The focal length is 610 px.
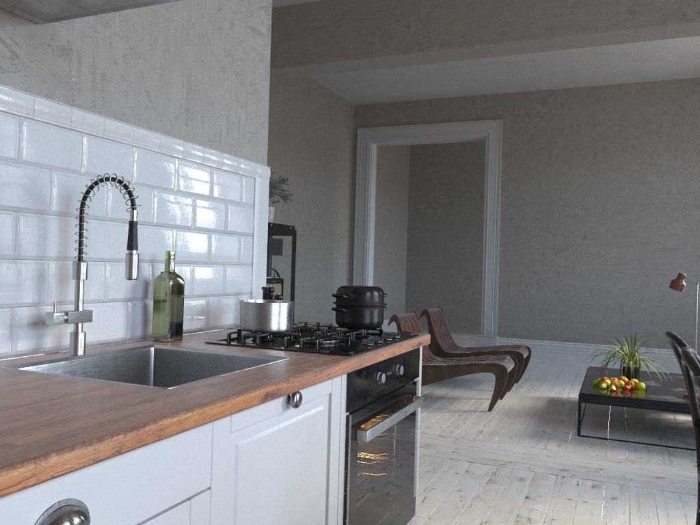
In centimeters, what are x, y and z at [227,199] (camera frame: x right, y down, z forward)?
(-57, -24, 231)

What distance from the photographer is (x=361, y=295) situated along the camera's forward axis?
206 cm

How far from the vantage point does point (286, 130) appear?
659 cm

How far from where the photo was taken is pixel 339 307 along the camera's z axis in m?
2.09

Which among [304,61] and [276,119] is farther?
[276,119]

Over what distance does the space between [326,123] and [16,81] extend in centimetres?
608

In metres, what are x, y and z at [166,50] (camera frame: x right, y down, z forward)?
(-0.71, -0.71, 2.04)

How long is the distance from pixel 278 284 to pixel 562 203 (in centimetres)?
370

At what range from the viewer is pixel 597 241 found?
7.04 m

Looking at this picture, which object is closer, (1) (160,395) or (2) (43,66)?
(1) (160,395)

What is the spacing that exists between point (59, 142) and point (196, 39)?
773 mm

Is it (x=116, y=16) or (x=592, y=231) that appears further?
(x=592, y=231)

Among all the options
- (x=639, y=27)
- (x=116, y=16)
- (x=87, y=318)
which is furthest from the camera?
(x=639, y=27)

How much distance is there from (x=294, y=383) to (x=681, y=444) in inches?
139

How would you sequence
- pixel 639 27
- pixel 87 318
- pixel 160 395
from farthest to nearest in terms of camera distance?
pixel 639 27, pixel 87 318, pixel 160 395

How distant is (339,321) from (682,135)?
6045mm

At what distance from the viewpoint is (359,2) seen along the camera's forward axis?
16.0 ft

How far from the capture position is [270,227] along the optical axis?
5.19 meters

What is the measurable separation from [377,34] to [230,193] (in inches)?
118

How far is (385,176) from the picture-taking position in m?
9.41

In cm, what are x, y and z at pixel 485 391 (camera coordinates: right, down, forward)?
(100, 118, 554)

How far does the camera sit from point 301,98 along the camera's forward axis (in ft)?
22.6

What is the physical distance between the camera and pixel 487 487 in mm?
3074
